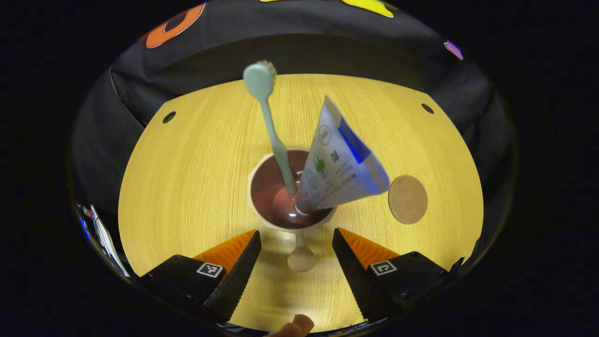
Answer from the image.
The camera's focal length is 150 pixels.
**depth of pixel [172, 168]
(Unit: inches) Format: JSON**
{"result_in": 8.3}

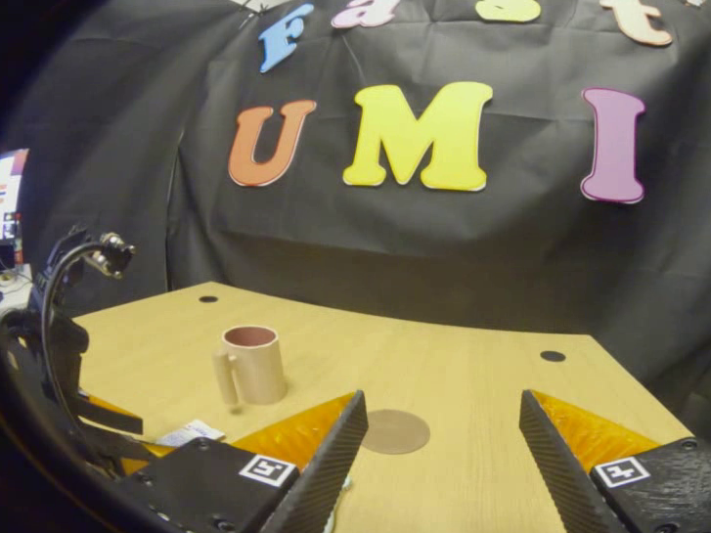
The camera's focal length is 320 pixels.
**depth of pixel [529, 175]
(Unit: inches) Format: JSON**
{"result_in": 23.1}

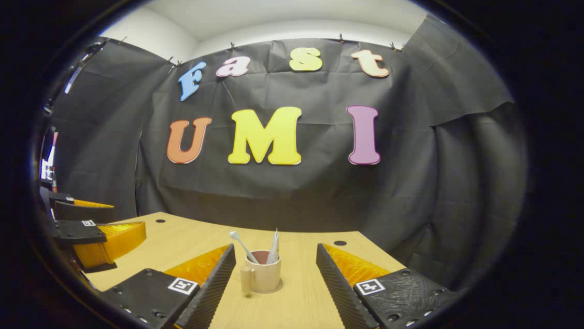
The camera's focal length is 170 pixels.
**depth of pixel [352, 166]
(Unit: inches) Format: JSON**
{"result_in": 28.5}

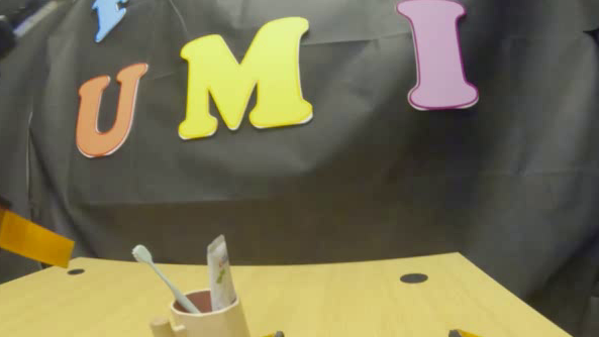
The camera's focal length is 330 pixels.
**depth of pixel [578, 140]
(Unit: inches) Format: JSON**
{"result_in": 21.1}

